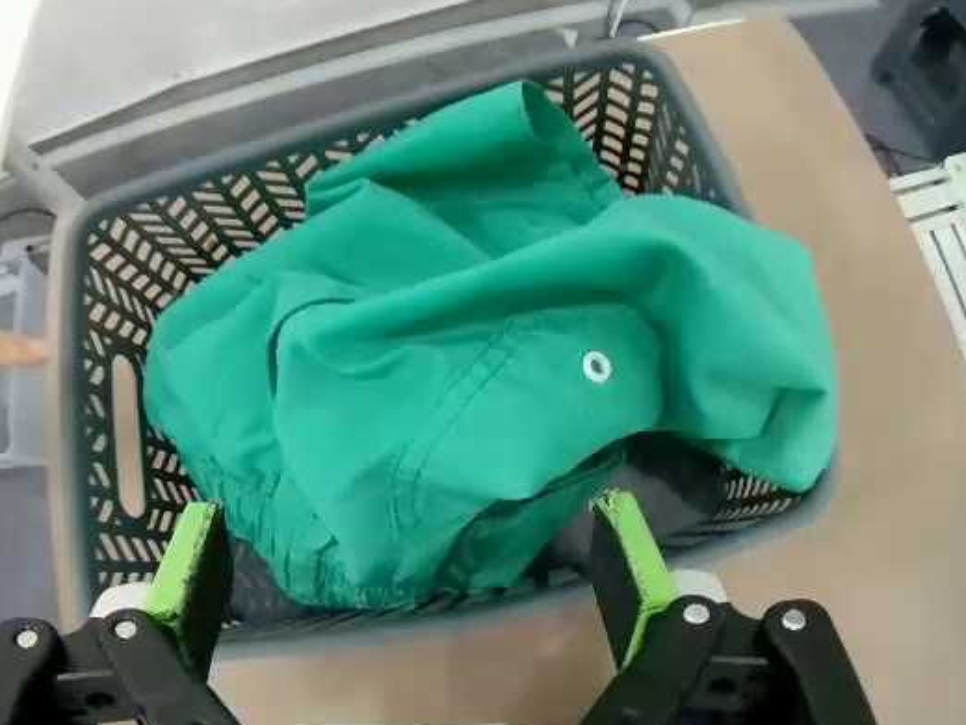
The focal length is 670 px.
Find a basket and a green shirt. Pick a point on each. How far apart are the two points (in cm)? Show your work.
Basket: pixel (88, 402), depth ≈ 29.1 cm
Green shirt: pixel (496, 365), depth ≈ 20.9 cm
Gap in the image plane ≈ 17.6 cm
Depth gap = 29.1 - 20.9 = 8.2 cm
Total distance = sqrt(gap in the image plane^2 + depth gap^2) = sqrt(17.6^2 + 8.2^2) = 19.4 cm
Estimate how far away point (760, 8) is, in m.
1.468
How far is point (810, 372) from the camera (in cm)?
18.4
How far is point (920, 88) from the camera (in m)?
1.198
